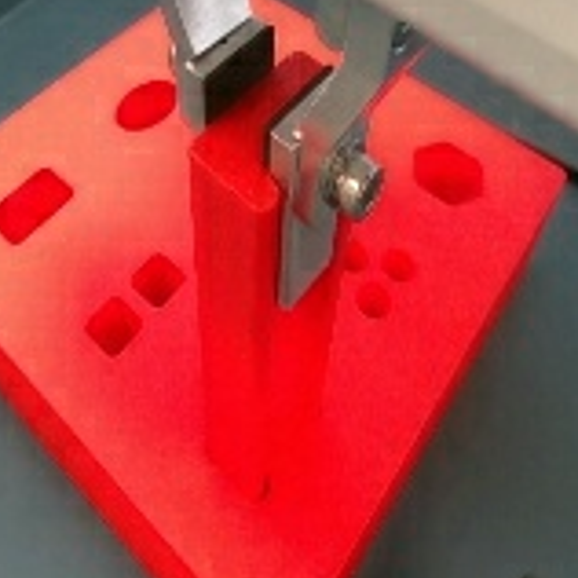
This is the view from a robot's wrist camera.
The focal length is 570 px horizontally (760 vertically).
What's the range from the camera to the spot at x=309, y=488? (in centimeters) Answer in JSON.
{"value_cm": 20}

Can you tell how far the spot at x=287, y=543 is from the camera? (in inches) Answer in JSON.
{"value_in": 7}

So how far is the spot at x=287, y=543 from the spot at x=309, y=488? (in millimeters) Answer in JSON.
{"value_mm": 17}

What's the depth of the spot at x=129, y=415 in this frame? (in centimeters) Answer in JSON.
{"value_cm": 21}

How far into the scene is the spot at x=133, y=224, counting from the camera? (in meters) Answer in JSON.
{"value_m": 0.25}

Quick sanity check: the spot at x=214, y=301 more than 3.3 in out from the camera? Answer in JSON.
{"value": true}

